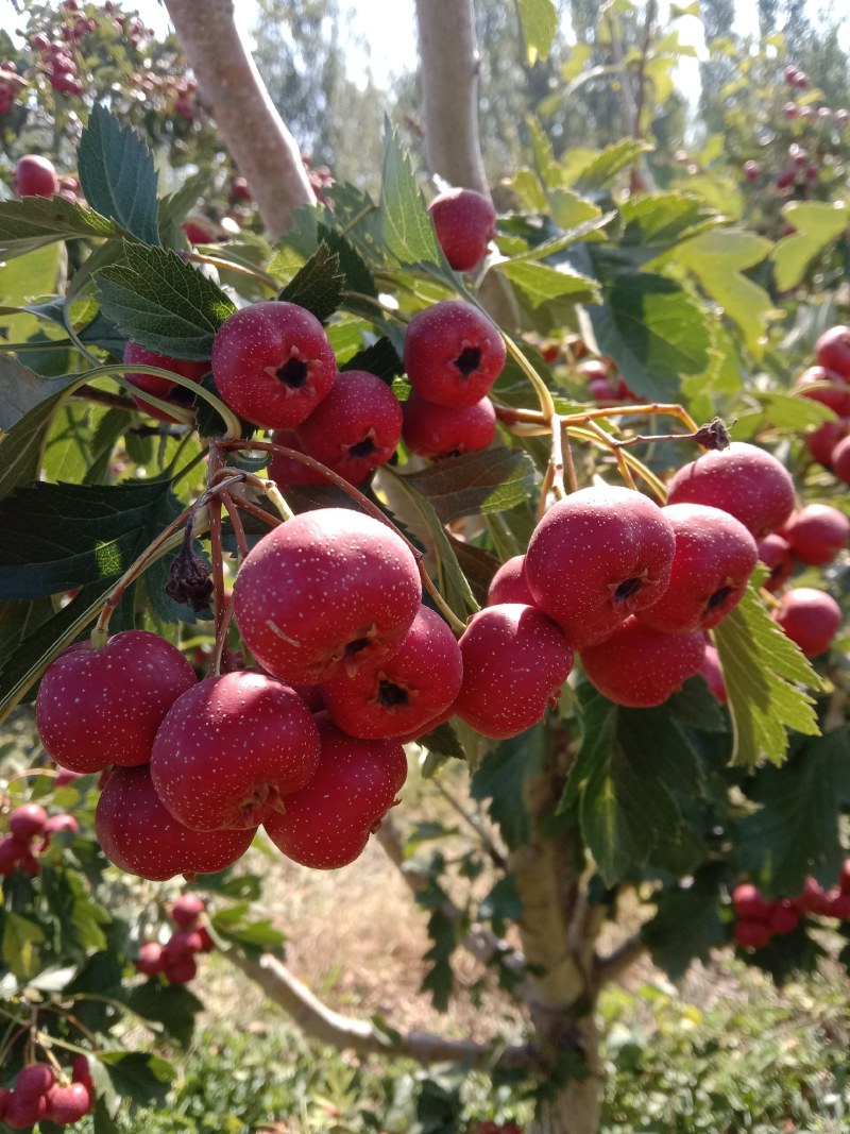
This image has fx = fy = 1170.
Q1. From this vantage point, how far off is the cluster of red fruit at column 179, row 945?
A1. Approx. 666 millimetres

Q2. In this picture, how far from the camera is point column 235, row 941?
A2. Approx. 687 millimetres

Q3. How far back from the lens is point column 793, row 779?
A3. Approx. 525 millimetres

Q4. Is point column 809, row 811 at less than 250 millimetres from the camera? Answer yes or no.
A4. No

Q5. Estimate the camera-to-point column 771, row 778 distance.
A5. Approx. 533 millimetres

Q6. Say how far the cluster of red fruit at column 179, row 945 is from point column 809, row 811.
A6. Approx. 358 millimetres

